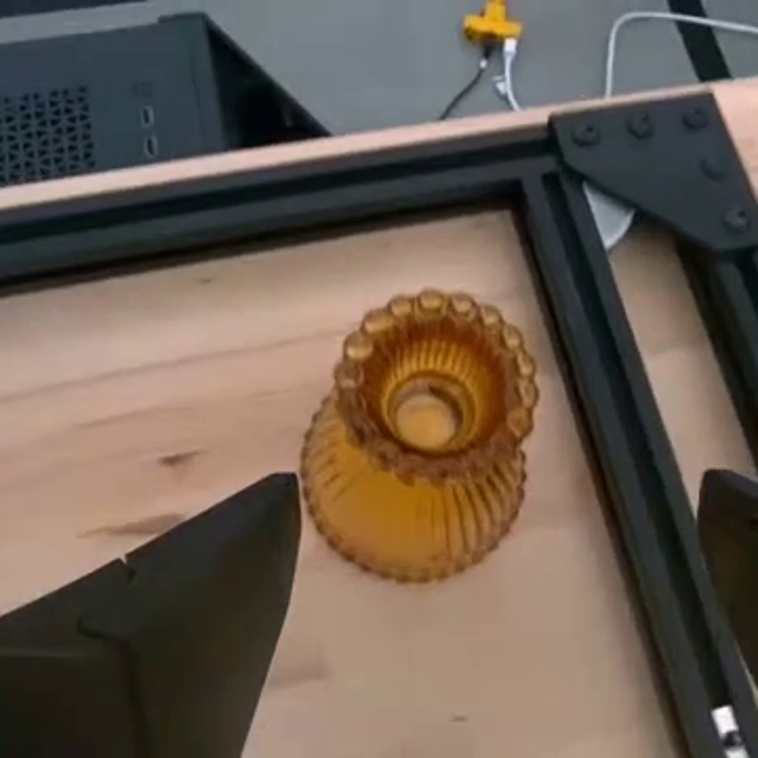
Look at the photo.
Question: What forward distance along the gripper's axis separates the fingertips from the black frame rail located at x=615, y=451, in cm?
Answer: 8.6 centimeters.

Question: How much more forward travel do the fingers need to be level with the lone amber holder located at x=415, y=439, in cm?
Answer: 2.7 centimeters.

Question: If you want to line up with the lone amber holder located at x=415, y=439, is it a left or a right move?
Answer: Left.

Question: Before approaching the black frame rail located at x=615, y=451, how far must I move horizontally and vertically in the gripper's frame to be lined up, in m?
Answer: 0.041 meters to the right; 0.034 meters down.

